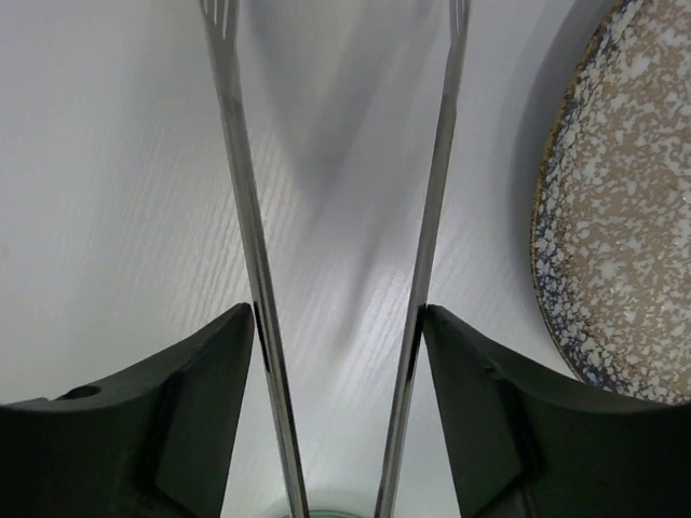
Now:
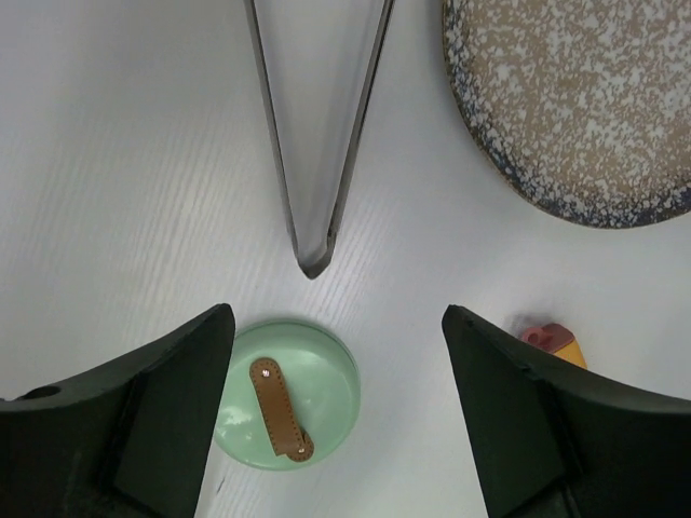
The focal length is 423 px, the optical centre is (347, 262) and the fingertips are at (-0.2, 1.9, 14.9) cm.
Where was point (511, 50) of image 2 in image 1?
[621, 245]
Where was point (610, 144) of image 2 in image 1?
out of view
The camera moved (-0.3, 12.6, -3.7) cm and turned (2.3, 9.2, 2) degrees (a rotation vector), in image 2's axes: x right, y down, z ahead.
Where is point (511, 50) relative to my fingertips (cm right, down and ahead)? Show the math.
Match in image 1: (621, 245)
Lens distortion: small
Without the rotation = (621, 245) rotated by (-2.3, -9.2, -2) degrees = (532, 255)
Shift in y = 255 − 50 = 205 px
Pixels from centre = 255 − 262 = -7 px
Depth = (focal length × move down − pixels from centre × move ahead) / shift = (423 × 12.6 − (-7) × (-3.7)) / 205 = (5329.8 − 25.9) / 205 = 5303.9 / 205 = 25.9 cm
Right of the camera ≈ 10.2 cm
Down from the camera ≈ -13.2 cm
From the fingertips = (right, down, depth) − fingertips = (10.2, -13.2, 25.9) − (-0.2, 1.9, 14.9) = (10.4, -15.1, 11.0) cm
If I closed now, would that point be between the fingertips? no
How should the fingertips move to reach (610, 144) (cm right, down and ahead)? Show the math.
Match in image 1: out of view, so can't triangulate
Estimated depth ≈ 28.1 cm
Right of the camera ≈ 17.8 cm
Down from the camera ≈ -8.0 cm
From the fingertips = (right, down, depth) − fingertips = (17.8, -8.0, 28.1) − (-0.2, 1.9, 14.9) = (18.0, -9.9, 13.2) cm
If I closed now, would that point be between the fingertips? no
